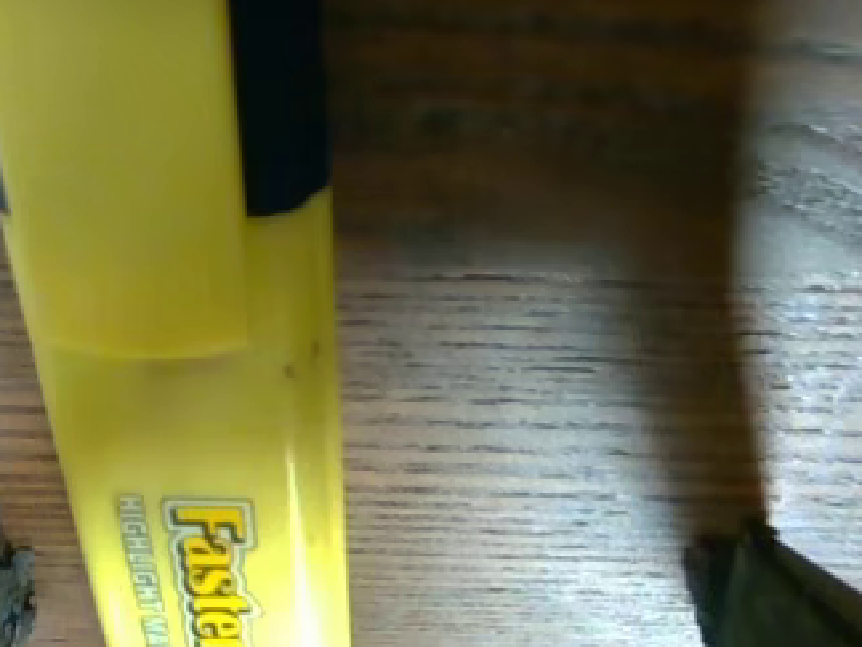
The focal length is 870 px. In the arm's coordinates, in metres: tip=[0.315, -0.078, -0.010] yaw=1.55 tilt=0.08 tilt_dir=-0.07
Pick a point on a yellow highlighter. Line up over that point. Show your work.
Yellow highlighter: at (163, 182)
Where the gripper would land: (365, 575)
Gap right in the picture ~ -0.012 m
Gap up in the picture ~ 0.054 m
Picture right, in the arm's axes = (cos(yaw), sin(yaw)) = (cos(1.55), sin(1.55)) = (0.021, 1.000)
Picture up, in the arm's axes = (-sin(yaw), cos(yaw)) = (-1.000, 0.021)
Move = gap right * picture right + gap up * picture up = -0.012 * (0.021, 1.000) + 0.054 * (-1.000, 0.021) = (-0.054, -0.011) m
Target = tip + move = (0.315, -0.078) + (-0.054, -0.011) = (0.261, -0.089) m
Distance to move = sqrt((-0.054)**2 + (-0.011)**2) = 0.055 m
Lined up before the move (within 0.02 m)? 0.055 >= 0.02, so no
